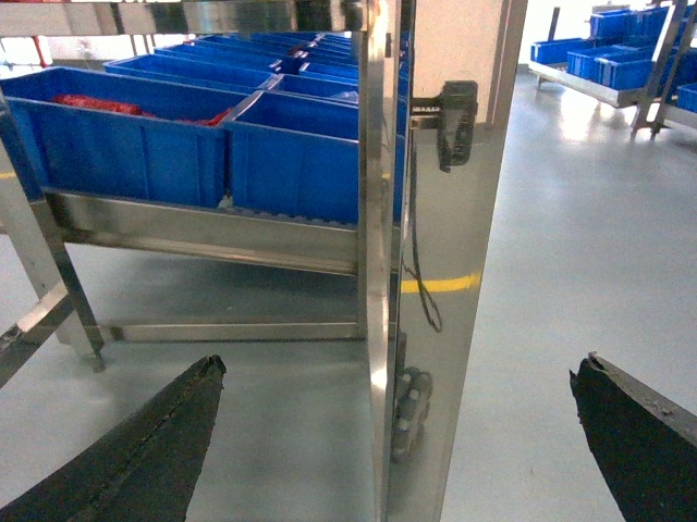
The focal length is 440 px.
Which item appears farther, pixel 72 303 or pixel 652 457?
pixel 72 303

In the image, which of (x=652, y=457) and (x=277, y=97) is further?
(x=277, y=97)

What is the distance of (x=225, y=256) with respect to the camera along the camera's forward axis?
2.901 ft

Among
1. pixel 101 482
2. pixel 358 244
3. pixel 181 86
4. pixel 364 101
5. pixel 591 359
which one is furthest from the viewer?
pixel 181 86

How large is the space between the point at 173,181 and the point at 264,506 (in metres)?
0.61

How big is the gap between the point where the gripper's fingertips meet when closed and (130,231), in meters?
0.88

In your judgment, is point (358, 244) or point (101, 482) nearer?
point (101, 482)

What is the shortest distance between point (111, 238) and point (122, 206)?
0.276 feet

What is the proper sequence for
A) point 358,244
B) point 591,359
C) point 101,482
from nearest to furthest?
1. point 101,482
2. point 591,359
3. point 358,244

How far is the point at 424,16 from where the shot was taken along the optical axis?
144 millimetres

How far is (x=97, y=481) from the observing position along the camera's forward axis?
0.07 m

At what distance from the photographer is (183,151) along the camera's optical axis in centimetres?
82.2

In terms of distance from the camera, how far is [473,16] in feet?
0.48

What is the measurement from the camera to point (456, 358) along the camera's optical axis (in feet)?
0.79

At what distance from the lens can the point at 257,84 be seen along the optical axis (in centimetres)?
144.4

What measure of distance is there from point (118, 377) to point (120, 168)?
0.42 m

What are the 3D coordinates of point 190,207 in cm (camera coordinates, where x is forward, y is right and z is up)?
(84.2, -32.0, 12.3)

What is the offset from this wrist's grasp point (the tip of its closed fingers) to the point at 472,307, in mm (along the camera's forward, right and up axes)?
(116, 49, 5)

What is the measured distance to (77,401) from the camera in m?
0.83

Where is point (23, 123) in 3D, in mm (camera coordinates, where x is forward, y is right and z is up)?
(786, -600, 267)

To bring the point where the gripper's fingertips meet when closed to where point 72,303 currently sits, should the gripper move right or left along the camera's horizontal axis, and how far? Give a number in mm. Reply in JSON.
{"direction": "left", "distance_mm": 526}

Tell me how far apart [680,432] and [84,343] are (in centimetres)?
97.6

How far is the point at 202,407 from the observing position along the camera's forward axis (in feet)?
0.30

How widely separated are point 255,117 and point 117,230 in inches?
15.12

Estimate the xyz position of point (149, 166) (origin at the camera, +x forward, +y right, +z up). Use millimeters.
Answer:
(839, -397, 201)

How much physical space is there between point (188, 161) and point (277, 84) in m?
0.60

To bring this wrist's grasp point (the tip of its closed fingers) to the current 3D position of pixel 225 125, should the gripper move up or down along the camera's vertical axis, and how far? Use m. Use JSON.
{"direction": "up", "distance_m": 0.290}
